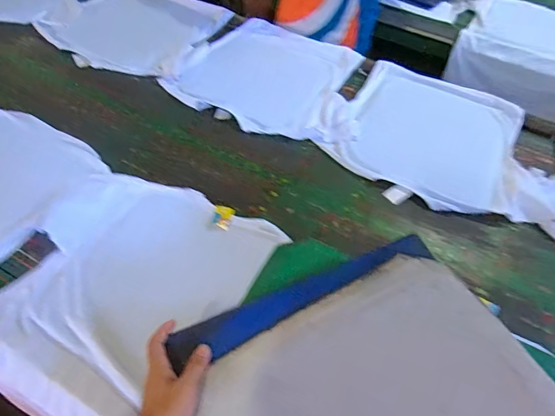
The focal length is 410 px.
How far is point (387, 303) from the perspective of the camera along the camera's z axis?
524mm

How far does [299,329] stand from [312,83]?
909mm

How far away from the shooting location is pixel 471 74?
1.553 metres

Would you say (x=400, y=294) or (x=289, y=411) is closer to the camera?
(x=289, y=411)

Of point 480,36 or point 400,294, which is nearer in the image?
point 400,294

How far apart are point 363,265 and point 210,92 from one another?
814 millimetres

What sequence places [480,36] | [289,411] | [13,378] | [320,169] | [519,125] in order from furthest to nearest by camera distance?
[480,36]
[519,125]
[320,169]
[13,378]
[289,411]

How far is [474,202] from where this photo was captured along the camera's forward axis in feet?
3.280

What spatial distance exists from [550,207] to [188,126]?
37.12 inches

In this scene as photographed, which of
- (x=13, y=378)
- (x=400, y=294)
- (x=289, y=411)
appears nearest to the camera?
(x=289, y=411)

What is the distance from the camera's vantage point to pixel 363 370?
492 mm

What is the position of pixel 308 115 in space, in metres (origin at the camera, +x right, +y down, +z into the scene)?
(0.088, -0.263, 1.181)

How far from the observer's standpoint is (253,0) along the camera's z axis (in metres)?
1.745

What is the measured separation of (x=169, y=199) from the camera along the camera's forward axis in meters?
0.911

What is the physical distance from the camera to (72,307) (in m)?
0.738

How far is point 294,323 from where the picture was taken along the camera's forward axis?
0.533m

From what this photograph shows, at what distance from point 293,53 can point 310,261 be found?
36.39 inches

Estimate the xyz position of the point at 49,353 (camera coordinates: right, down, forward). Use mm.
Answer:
(-393, 252, 687)

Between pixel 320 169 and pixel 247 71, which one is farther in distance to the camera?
pixel 247 71

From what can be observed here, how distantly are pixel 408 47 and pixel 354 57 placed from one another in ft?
1.320

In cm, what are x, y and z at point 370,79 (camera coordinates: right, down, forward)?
(28.6, -39.5, 128.5)

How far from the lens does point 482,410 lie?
1.517ft

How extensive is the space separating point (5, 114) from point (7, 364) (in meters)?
0.693
